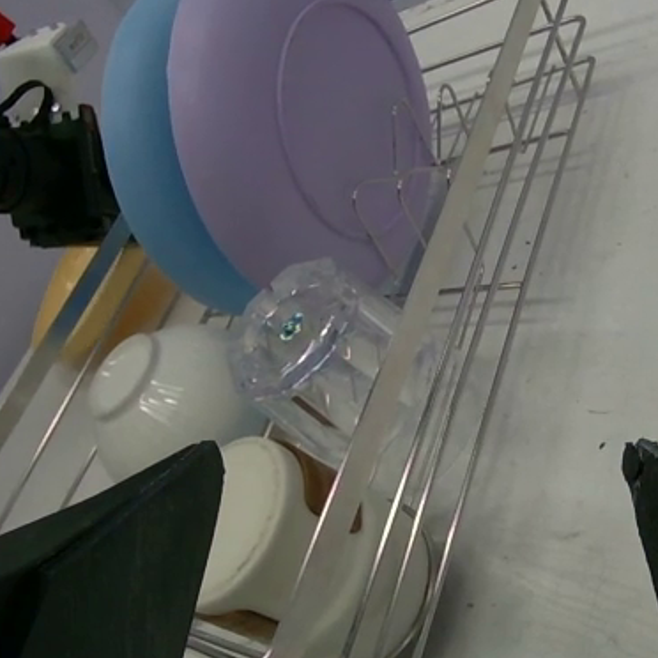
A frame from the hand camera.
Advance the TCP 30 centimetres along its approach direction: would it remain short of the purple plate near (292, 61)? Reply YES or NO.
NO

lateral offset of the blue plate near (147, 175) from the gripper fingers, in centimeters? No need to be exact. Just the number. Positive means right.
-13

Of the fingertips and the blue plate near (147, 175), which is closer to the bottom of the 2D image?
the fingertips

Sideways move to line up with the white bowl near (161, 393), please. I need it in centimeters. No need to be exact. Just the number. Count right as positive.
-14

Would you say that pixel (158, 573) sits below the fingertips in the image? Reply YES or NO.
YES

